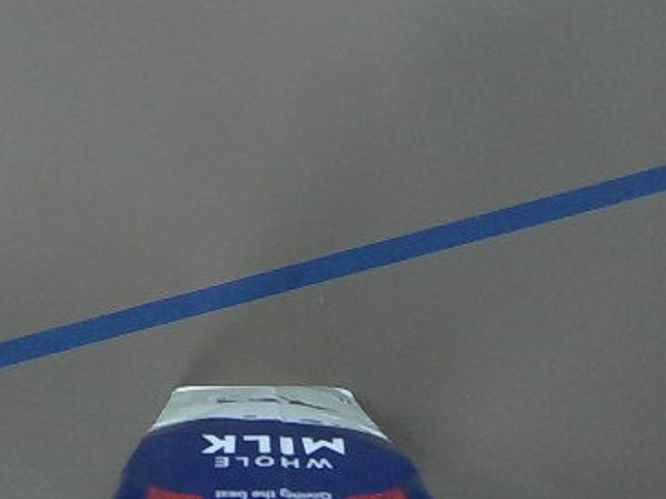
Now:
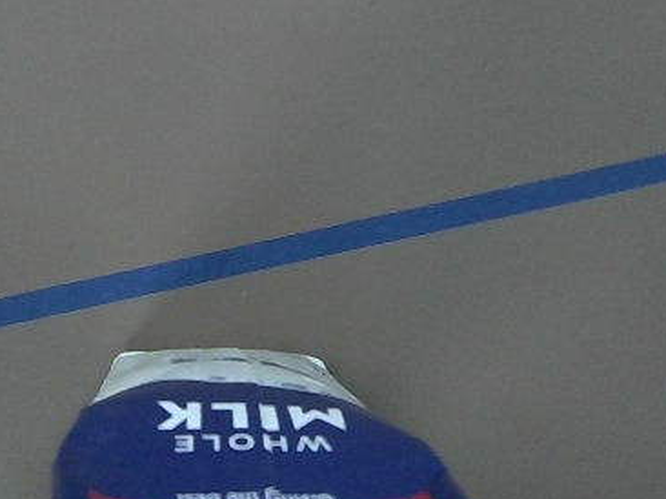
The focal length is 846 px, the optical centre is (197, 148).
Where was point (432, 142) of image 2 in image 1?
[468, 164]
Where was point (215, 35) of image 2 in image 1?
[278, 84]
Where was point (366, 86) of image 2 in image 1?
[409, 120]
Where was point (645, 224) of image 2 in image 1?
[659, 224]
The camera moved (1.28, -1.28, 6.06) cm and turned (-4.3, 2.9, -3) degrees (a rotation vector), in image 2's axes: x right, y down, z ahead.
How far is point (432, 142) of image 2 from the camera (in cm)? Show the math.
In image 1: (468, 164)
Lens distortion: small
With the camera's turn undone = (468, 164) rotated by (4.3, -2.9, 3) degrees = (422, 114)
Disparity in y = 114 - 142 = -28 px
Pixels from centre = 114 - 148 = -34 px
Depth = (focal length · move down - pixels from centre · move ahead) / disparity = (846 · (-1.28) - (-34) · 6.06) / (-28) = (-1082.88 - (-206.04)) / (-28) = -876.84 / (-28) = 31.3 cm
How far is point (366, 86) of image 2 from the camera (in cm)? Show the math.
In image 1: (409, 120)
Lens distortion: small
With the camera's turn undone = (409, 120) rotated by (4.3, -2.9, 3) degrees = (368, 67)
Disparity in y = 67 - 86 = -19 px
Pixels from centre = 67 - 148 = -81 px
Depth = (focal length · move down - pixels from centre · move ahead) / disparity = (846 · (-1.28) - (-81) · 6.06) / (-19) = (-1082.88 - (-490.86)) / (-19) = -592.02 / (-19) = 31.2 cm
